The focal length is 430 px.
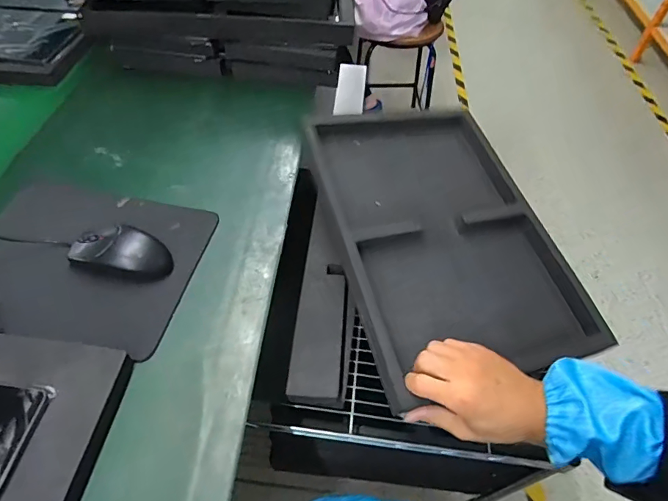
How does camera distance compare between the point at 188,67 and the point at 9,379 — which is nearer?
the point at 9,379

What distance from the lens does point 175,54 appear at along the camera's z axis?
2.393 ft

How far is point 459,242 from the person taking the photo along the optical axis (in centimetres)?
59.6

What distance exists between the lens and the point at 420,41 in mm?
1447

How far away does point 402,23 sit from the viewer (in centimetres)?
138.4

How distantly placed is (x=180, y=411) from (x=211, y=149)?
1.230ft

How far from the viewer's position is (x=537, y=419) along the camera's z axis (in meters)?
0.411

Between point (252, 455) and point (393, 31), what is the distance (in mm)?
1298

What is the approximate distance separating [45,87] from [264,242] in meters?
0.488

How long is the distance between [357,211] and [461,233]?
0.151 m

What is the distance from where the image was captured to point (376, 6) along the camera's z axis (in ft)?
4.425

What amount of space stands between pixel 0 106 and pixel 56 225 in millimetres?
295

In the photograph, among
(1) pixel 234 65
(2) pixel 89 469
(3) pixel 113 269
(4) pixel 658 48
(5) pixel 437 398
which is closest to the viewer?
(2) pixel 89 469

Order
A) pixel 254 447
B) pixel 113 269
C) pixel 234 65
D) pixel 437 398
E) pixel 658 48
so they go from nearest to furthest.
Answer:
pixel 437 398
pixel 113 269
pixel 234 65
pixel 254 447
pixel 658 48

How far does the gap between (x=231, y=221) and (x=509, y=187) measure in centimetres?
40.4

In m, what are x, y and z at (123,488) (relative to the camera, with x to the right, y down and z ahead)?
(-0.173, 0.196, 0.352)

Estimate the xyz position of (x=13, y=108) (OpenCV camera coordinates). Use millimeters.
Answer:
(-486, -216, 648)

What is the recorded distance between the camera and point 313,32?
69.5 cm

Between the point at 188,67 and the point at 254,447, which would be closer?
the point at 188,67

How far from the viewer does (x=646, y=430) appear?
371 millimetres

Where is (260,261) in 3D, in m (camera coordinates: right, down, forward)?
(-0.089, 0.013, 0.512)

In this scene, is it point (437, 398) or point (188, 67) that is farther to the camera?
point (188, 67)

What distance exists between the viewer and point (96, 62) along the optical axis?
0.734m
